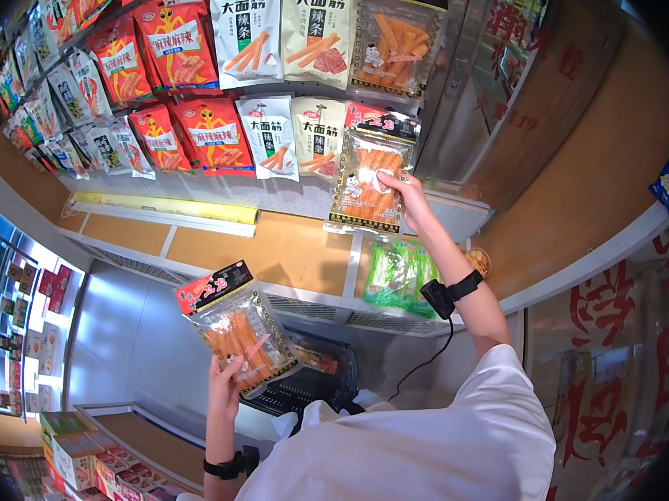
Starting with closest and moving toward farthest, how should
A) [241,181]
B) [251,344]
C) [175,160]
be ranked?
[251,344] < [175,160] < [241,181]

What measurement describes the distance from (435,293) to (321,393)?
1.06 m

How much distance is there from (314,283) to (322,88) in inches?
25.72

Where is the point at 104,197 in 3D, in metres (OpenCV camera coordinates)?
(-1.332, -0.314, 1.023)

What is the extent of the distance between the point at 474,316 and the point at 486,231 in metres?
0.71

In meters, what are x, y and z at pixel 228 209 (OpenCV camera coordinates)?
(-0.441, -0.170, 0.998)

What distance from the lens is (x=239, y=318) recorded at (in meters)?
0.39

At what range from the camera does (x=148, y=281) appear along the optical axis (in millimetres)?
1509

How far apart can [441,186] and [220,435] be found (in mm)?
1202

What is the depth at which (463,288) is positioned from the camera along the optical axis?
0.36 m

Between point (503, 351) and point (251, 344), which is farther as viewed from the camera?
point (251, 344)

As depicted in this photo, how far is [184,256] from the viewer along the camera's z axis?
969mm

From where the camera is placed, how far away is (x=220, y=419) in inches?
12.76

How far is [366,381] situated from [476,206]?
1098 millimetres

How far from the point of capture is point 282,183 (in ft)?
2.69

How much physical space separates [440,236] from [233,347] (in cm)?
38.0

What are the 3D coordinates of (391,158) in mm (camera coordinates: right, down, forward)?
(101, -161, 425)

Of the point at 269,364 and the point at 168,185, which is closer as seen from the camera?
the point at 269,364

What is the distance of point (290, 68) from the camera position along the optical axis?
0.38 meters

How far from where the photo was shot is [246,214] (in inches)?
39.33

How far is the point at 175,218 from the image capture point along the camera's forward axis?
1.00 metres

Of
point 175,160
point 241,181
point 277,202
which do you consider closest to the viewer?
point 175,160

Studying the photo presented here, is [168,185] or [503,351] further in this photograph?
[168,185]
